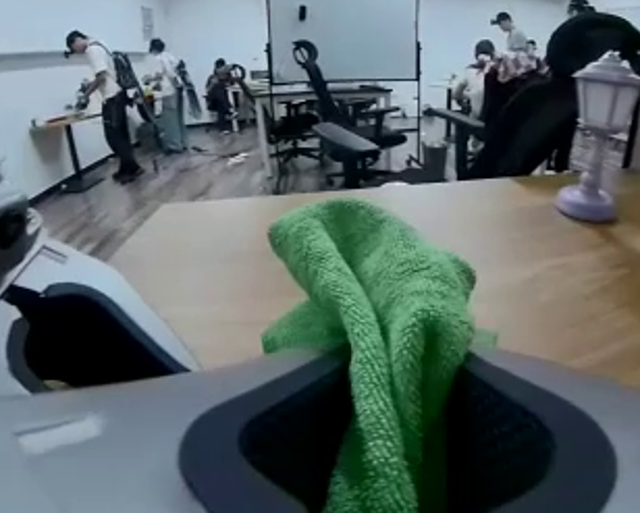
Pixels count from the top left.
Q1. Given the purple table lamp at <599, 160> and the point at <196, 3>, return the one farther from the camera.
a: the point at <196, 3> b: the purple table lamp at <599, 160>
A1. a: the point at <196, 3>

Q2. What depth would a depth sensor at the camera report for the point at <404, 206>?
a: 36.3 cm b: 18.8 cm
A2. a: 36.3 cm

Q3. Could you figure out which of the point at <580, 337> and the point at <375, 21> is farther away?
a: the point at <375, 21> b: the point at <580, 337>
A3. a: the point at <375, 21>

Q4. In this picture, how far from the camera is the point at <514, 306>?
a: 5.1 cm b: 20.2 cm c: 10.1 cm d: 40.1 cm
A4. b: 20.2 cm

